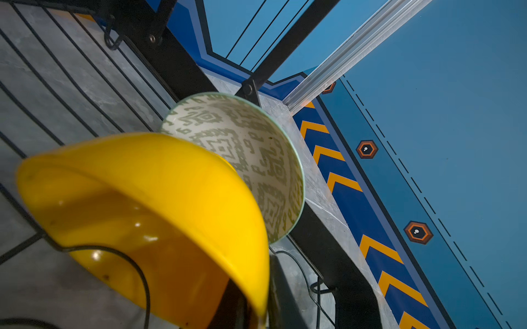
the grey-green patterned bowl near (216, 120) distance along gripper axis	79 millimeters
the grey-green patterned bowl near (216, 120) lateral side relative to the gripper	left
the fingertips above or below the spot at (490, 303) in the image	above
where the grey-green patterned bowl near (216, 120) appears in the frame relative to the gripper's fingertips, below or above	above
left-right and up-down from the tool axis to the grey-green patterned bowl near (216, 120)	left 33 millimeters, then up 50 millimeters
